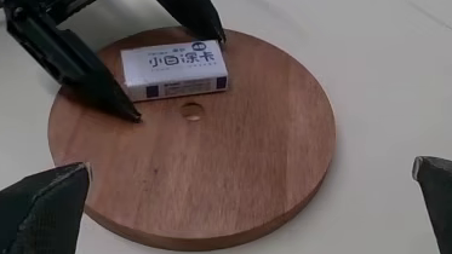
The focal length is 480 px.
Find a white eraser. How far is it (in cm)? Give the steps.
Location: (164, 71)
Edges: (123, 76), (225, 64)
Span in the image = sqrt((225 - 123)^2 + (76 - 64)^2) = 103 px
Actual span ≈ 5.1 cm
Distance = focal length * actual span / span in the image = 480 * 5.1 / 103 = 23.8 cm
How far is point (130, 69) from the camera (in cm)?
24.0
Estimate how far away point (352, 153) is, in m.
0.24
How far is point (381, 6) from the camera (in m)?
0.34
